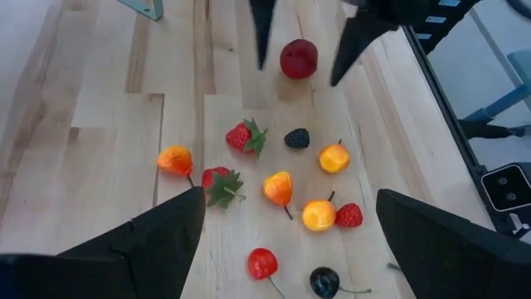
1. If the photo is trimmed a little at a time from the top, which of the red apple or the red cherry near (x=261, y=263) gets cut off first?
The red apple
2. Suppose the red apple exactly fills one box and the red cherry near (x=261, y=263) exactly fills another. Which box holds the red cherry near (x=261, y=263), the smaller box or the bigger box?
The smaller box
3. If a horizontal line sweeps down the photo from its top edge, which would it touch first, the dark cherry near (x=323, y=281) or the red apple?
The red apple
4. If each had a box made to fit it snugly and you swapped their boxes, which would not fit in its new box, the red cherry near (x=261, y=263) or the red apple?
The red apple
